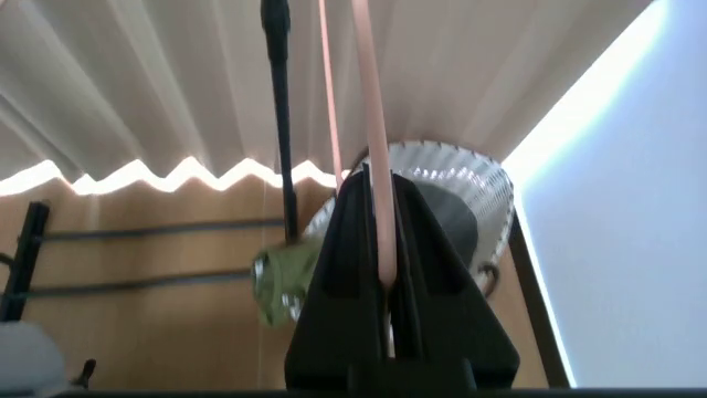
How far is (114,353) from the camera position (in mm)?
884

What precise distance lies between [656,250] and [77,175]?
1459 millimetres

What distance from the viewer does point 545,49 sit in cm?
83.3

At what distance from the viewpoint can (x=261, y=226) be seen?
1.065m

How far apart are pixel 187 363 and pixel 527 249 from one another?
1.034m

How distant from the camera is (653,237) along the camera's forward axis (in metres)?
0.740

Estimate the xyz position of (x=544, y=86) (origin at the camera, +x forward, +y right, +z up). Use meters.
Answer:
(0.899, 0.477, 0.288)

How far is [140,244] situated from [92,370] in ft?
1.052

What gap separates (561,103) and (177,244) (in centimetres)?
109.5

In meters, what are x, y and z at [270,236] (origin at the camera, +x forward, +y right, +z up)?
(1.059, -0.247, -0.103)

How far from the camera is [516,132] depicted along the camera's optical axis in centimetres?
103.1

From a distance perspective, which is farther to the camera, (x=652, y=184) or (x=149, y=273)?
(x=149, y=273)

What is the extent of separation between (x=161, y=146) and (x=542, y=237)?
3.736 feet

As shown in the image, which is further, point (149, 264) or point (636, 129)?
point (149, 264)

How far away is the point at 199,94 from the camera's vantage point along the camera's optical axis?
0.884m

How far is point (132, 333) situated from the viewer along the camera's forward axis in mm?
906

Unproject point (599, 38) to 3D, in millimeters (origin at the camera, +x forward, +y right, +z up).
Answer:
(751, 516, 344)

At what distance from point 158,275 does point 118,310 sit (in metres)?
0.122

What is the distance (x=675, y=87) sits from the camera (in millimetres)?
664

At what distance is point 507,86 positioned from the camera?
93.4 centimetres
